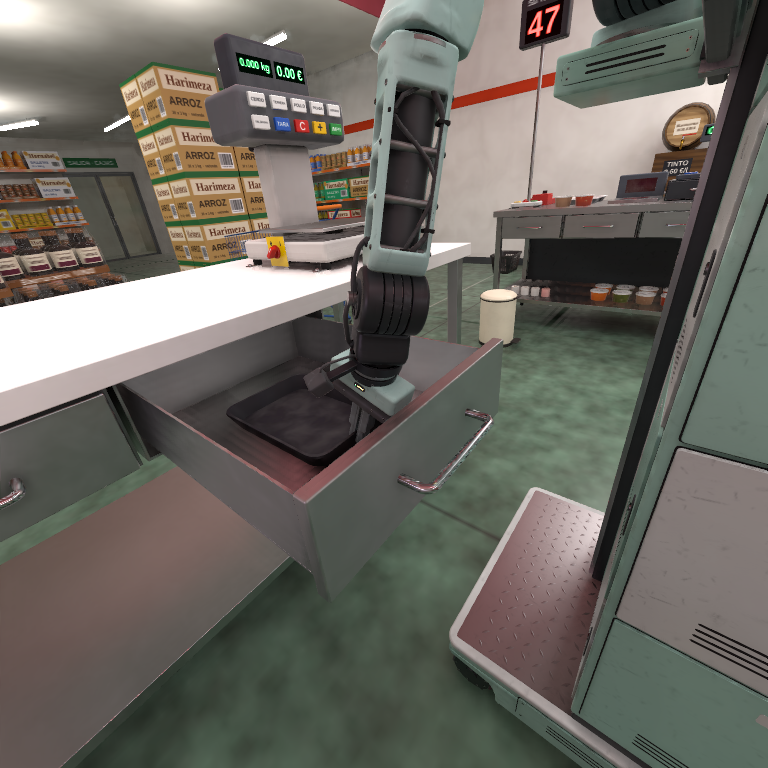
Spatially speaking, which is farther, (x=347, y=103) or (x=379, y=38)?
(x=347, y=103)

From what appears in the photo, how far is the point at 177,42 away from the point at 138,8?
2.973 ft

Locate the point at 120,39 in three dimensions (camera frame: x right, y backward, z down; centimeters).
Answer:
(-314.4, -429.1, -411.1)

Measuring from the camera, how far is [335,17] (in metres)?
4.234

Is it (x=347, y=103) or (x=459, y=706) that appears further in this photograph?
(x=347, y=103)

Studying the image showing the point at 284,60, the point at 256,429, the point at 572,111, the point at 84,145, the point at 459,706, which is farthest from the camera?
the point at 84,145

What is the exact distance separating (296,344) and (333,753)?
90.4 centimetres

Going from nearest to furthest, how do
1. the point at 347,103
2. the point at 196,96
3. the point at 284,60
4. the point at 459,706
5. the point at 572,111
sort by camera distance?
the point at 459,706 < the point at 284,60 < the point at 196,96 < the point at 572,111 < the point at 347,103

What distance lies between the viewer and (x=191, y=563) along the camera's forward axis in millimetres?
925

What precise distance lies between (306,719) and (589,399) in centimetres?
181.2

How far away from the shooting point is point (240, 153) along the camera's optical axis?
12.533 feet

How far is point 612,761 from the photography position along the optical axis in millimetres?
619

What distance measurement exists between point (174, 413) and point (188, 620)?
1.568ft

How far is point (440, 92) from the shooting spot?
0.327 m

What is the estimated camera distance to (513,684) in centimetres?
72.1

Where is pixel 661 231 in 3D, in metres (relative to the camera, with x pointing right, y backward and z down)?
(1.632, -2.115, -0.897)

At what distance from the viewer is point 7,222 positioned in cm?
584.9

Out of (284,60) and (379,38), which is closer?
(379,38)

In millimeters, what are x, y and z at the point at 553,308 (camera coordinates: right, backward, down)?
(1569, -3330, -699)

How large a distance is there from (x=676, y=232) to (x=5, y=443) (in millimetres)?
2863

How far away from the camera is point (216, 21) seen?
13.392ft

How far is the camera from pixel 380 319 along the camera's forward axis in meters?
0.384

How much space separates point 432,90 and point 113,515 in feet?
4.401
